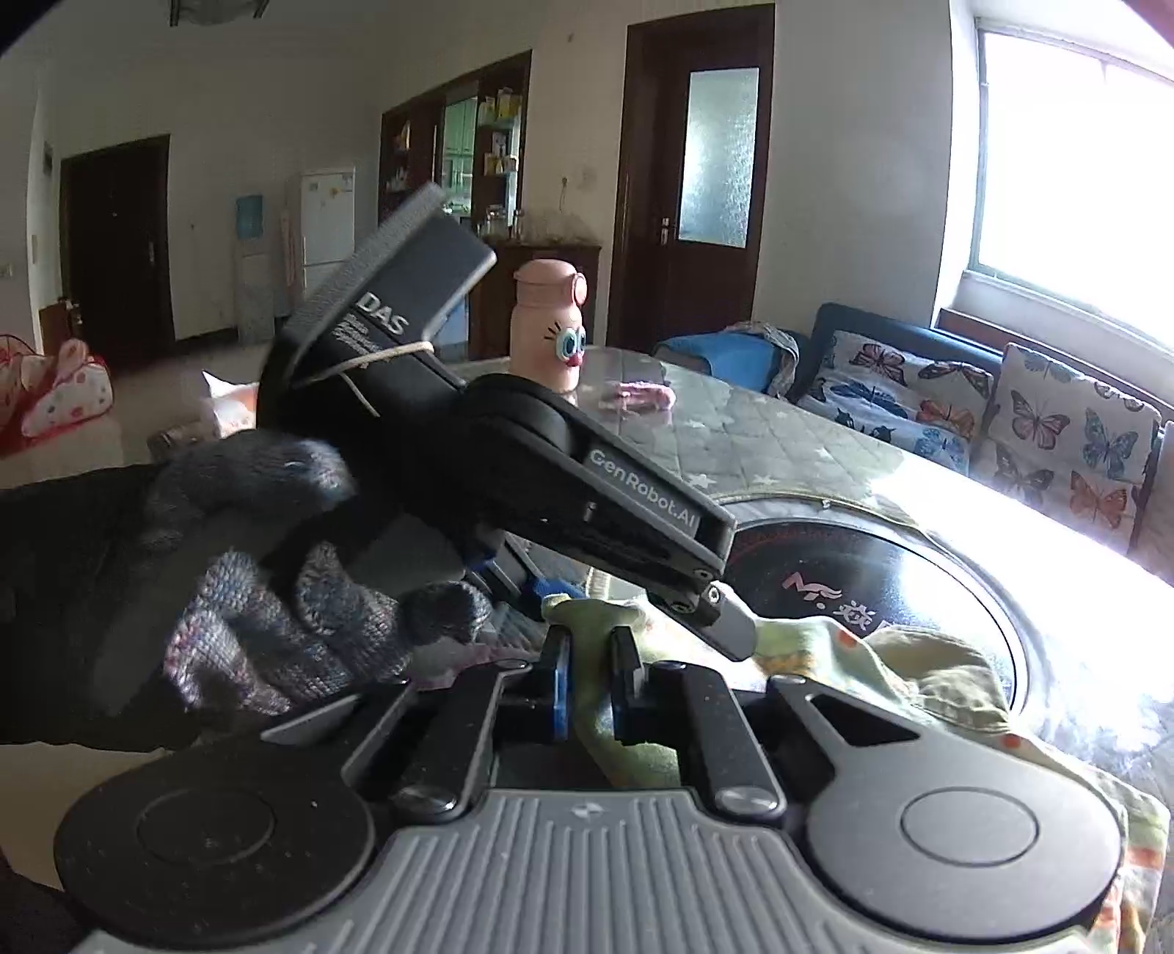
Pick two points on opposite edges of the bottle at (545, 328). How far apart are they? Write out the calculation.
Real span ≈ 8.7 cm
Opposite edges: (510, 326), (585, 331)
Span in pixels = sqrt((585 - 510)^2 + (331 - 326)^2) = 75 px
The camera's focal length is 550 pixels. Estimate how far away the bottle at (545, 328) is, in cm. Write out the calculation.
Depth = focal length * real span / span in pixels = 550 * 8.7 / 75 = 63.8 cm
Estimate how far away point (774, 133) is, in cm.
178.2
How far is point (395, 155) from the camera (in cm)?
389.2
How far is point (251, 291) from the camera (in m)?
3.90
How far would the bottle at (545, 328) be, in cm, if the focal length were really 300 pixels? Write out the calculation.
Depth = focal length * real span / span in pixels = 300 * 8.7 / 75 = 34.8 cm
